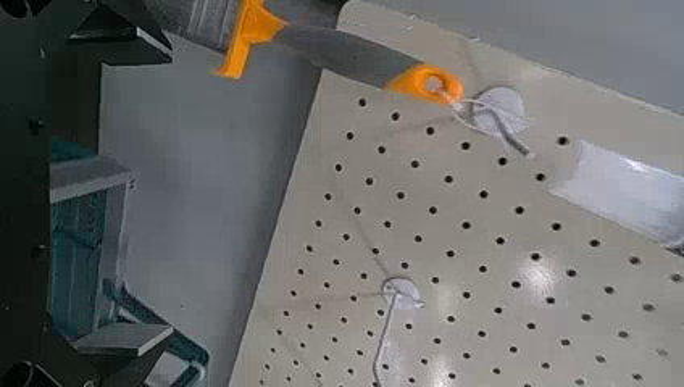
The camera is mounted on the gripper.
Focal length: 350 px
**What depth would a depth sensor at the camera report for the surface at (333, 41)? Report lengths in mm.**
About 159 millimeters

**For this photo, is the surface at (391, 279) or the surface at (120, 118) closer to the camera?**
The surface at (391, 279)

**Depth check: which is nearer the camera, the surface at (650, 342) or the surface at (86, 282)?**
The surface at (650, 342)

**Which one is more in the foreground, the surface at (187, 199) or the surface at (405, 271)?**
The surface at (405, 271)

**Q: distance between the surface at (86, 282) and the surface at (391, 279)? Report lengths in mm.**
About 296 millimeters

